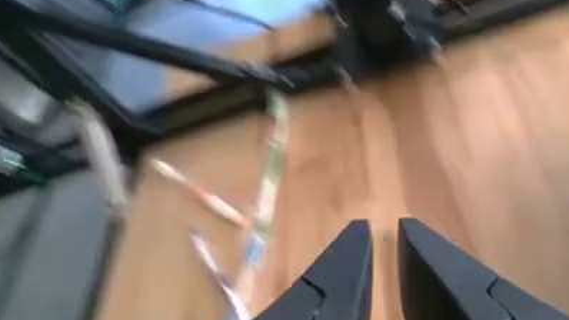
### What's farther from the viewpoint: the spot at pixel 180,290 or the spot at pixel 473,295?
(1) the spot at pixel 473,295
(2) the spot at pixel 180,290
2

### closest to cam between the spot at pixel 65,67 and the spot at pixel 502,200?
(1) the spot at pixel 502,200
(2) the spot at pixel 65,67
1

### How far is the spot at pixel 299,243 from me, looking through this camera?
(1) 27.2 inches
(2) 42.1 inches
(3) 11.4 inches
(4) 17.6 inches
4

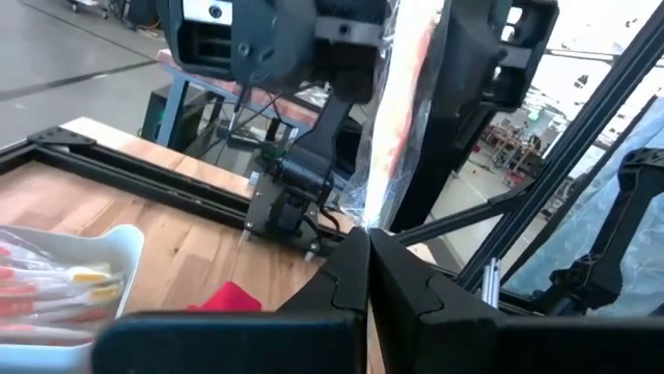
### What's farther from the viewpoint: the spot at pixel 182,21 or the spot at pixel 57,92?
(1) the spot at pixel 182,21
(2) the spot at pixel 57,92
2

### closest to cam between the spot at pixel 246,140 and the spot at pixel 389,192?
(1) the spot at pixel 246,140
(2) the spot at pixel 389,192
2

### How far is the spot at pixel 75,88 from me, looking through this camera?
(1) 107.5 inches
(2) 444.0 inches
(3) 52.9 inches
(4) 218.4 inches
1

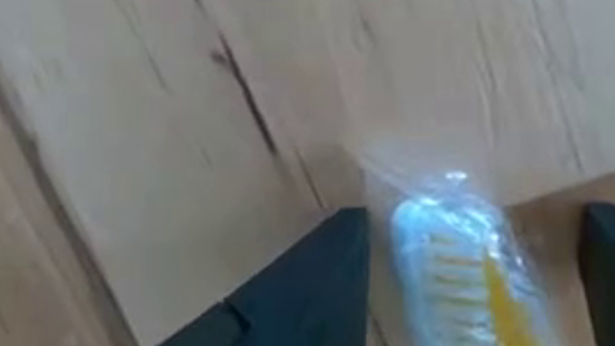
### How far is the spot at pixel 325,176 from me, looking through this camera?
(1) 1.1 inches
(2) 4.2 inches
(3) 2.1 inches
2

